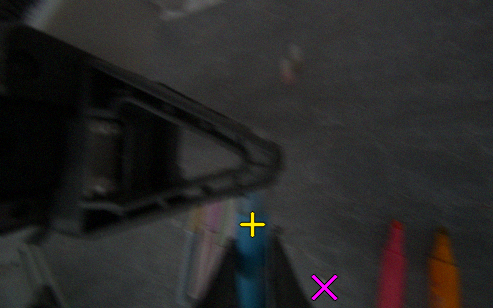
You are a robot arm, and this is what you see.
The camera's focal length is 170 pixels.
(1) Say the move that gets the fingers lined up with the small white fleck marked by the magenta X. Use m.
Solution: To center the small white fleck marked by the magenta X on the tool axis, the gripper moves 0.071 meters to the right and 0.101 meters down.
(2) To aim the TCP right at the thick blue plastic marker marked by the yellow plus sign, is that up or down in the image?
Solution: To be aimed dead at the thick blue plastic marker marked by the yellow plus sign, I should move in my camera view up.
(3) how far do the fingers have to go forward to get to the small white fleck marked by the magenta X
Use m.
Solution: In the pointing direction, the distance still to close between the jaws and the small white fleck marked by the magenta X is 0.034 meters.
